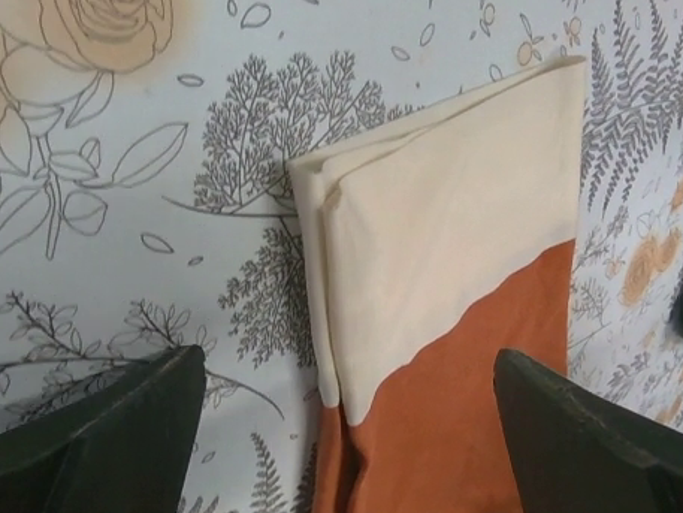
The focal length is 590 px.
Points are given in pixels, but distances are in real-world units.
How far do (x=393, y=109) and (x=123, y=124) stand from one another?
0.266ft

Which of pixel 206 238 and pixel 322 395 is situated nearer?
pixel 206 238

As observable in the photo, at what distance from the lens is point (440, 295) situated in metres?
0.21

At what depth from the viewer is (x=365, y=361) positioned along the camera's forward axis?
18.0cm

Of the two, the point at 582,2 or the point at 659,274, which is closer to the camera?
the point at 582,2

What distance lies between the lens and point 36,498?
0.07m

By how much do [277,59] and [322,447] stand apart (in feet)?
0.38

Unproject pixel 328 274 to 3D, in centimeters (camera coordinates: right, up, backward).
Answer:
(-0.4, -0.5, -15.8)

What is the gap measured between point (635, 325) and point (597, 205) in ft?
0.44

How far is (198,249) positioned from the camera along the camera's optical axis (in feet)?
0.47

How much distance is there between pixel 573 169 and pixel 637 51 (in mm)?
76

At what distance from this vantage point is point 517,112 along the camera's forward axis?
0.699ft

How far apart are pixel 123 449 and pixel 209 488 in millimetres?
79

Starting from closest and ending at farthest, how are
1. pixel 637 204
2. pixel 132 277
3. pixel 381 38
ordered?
pixel 132 277
pixel 381 38
pixel 637 204

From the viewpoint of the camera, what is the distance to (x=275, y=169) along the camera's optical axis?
0.502 feet

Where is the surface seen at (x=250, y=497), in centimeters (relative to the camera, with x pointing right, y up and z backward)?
(-2.9, -7.6, -18.0)

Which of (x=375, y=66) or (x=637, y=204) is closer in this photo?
(x=375, y=66)

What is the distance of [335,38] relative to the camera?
154 millimetres

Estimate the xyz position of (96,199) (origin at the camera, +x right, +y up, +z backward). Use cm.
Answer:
(-5.1, 1.2, -12.5)

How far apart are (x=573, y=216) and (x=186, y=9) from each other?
0.603 feet

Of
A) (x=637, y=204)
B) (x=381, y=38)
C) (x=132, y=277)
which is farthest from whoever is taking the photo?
(x=637, y=204)

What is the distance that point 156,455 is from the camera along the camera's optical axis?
112mm

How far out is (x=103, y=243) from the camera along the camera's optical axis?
0.420ft
